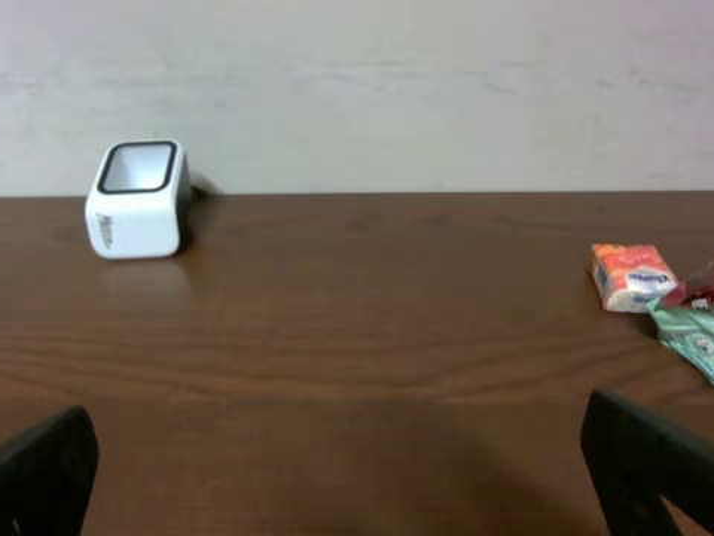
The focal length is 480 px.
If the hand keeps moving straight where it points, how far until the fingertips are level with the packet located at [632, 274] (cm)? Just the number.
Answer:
28.3
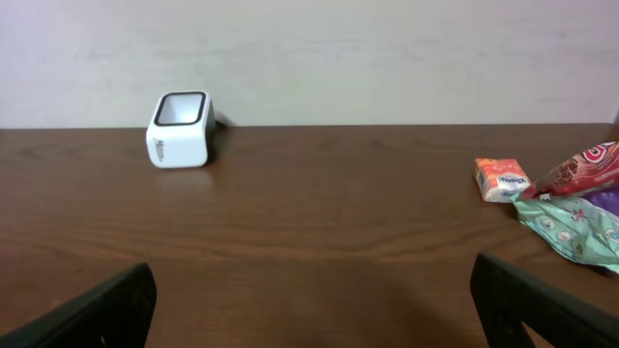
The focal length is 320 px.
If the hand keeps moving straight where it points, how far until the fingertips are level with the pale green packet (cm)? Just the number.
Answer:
19.1
